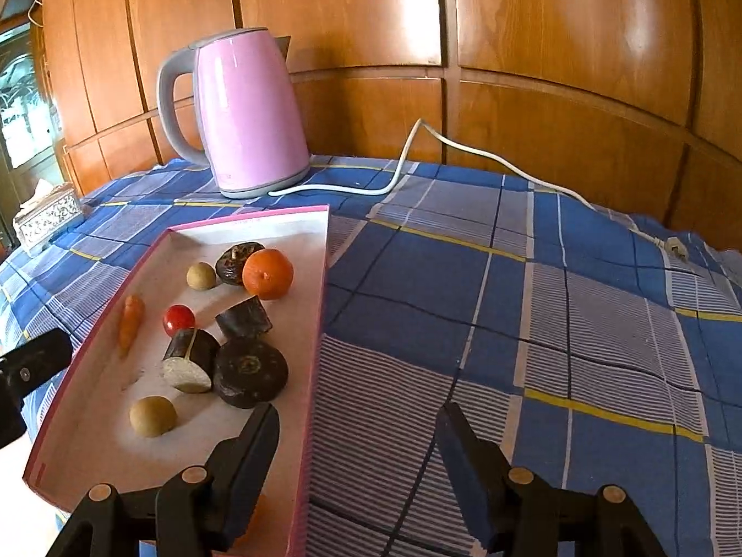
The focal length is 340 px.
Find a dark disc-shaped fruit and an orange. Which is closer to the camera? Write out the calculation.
Dark disc-shaped fruit: pixel (252, 369), depth ≈ 18.2 cm
Orange: pixel (267, 275), depth ≈ 23.9 cm
Compare the depths: 18.2 < 23.9
Closer: dark disc-shaped fruit
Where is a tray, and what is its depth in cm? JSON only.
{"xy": [87, 444], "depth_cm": 16.7}
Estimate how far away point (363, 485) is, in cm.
15.5
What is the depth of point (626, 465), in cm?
14.0
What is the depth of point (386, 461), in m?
0.164
